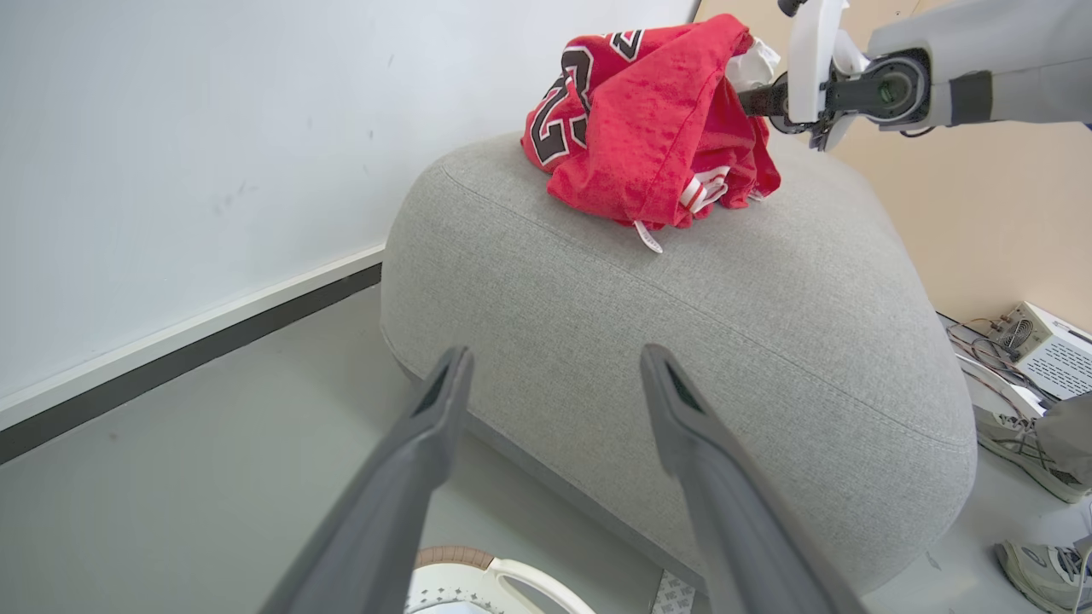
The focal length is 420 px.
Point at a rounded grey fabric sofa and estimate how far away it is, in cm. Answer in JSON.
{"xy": [683, 324], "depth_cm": 32.2}
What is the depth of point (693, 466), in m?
0.076
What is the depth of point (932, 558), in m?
0.610
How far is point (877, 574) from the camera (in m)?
0.314
